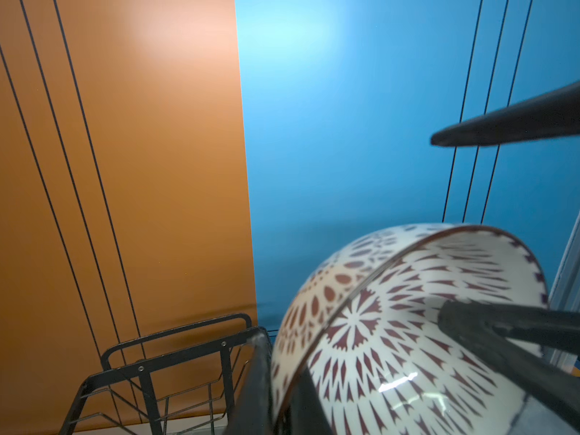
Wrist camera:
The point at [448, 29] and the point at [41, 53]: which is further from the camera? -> point at [448, 29]
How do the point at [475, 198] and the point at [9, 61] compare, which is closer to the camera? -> point at [9, 61]
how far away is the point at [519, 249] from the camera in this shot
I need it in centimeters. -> 9.4
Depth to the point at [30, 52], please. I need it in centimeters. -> 26.9
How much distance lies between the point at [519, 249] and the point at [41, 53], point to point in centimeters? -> 46.2
